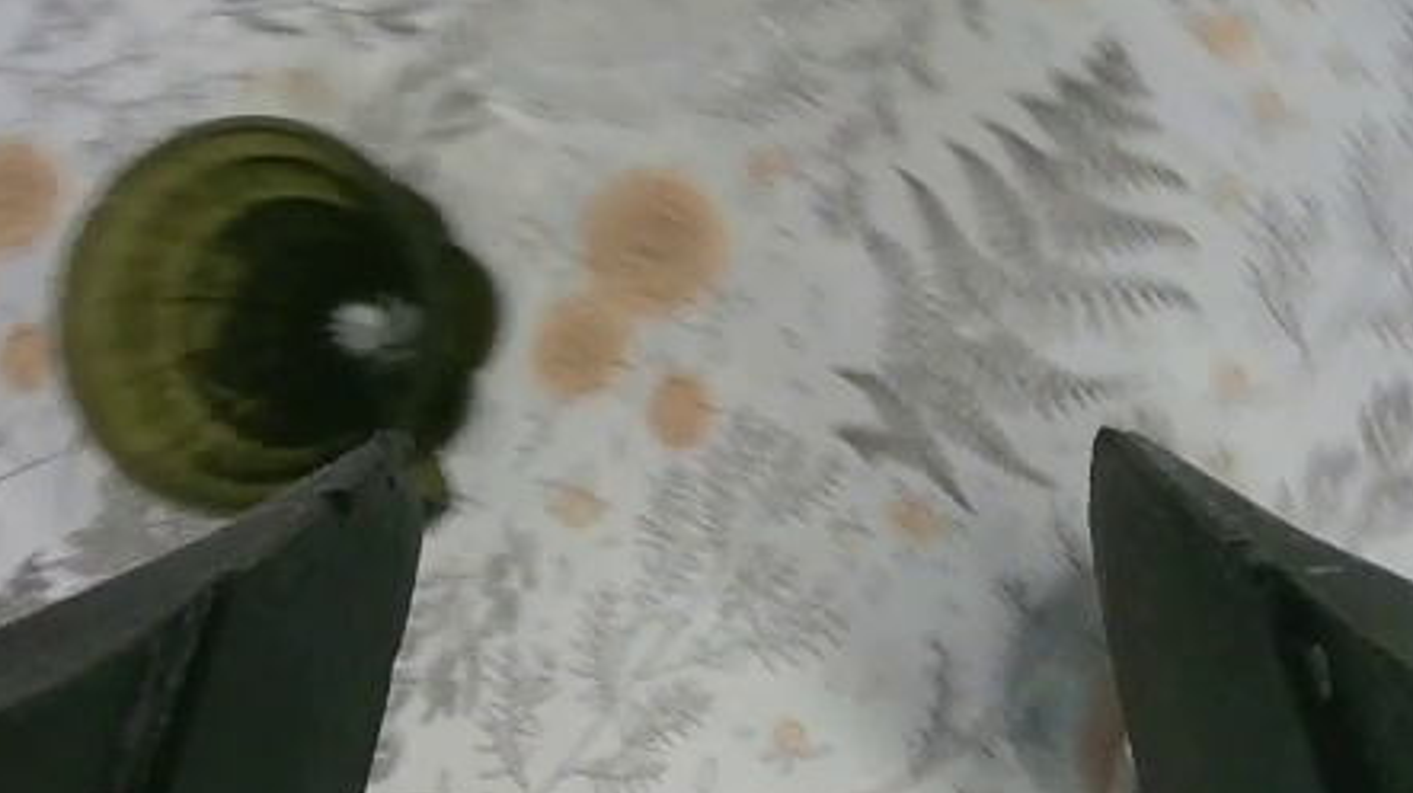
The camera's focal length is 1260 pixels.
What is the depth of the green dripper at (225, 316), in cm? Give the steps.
Actual size ≈ 12.5 cm
Endpoints: (59, 316), (497, 316)
Size in the image = 497 - 59 = 438 px
Depth = focal length × actual size / size in the image = 1260 × 12.5 / 438 = 36.0 cm
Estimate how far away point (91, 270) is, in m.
0.333
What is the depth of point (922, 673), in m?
0.391
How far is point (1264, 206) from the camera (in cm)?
39.5
